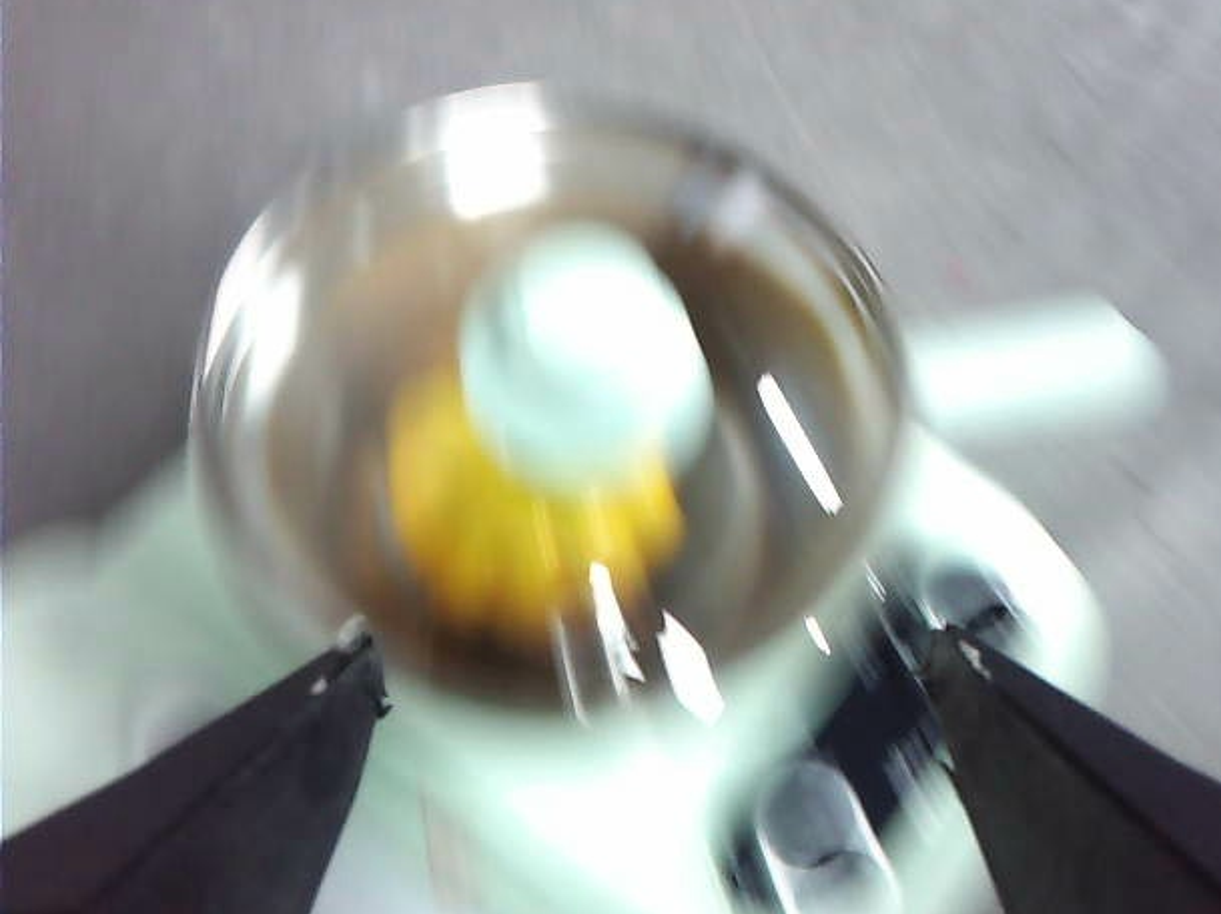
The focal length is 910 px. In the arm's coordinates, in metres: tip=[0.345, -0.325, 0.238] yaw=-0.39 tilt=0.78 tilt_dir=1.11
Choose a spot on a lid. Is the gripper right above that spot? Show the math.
Lid: pixel (582, 349)
Going straight down, the gripper lands at: (639, 721)
Gap right in the picture ≈ -0.013 m
Gap up in the picture ≈ 0.058 m
Picture right, in the arm's axes = (cos(yaw), sin(yaw)) = (cos(-0.39), sin(-0.39)) = (0.925, -0.380)
Picture up, in the arm's axes = (-sin(yaw), cos(yaw)) = (0.380, 0.925)
Move = gap right × picture right + gap up × picture up = -0.013 × (0.925, -0.380) + 0.058 × (0.380, 0.925) = (0.010, 0.059) m
New position = tip + move = (0.345, -0.325) + (0.010, 0.059) = (0.355, -0.266) m
Length of the move = √(0.010² + 0.059²) = 0.060 m
Lined up (within 0.02 m)? 0.060 ≥ 0.02, so no
